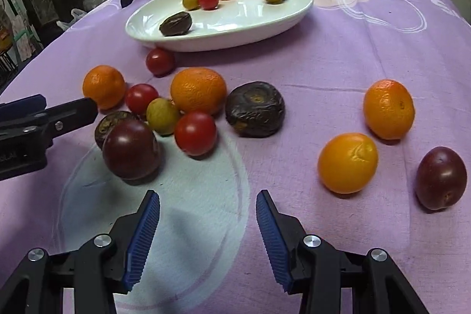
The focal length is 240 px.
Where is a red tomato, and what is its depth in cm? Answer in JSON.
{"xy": [195, 133], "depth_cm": 15.6}
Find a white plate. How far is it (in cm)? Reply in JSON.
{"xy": [227, 32], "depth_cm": 19.9}
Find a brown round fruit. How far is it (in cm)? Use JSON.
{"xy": [131, 148], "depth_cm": 14.3}
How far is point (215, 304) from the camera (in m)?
0.10
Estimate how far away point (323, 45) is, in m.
0.22
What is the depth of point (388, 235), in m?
0.10
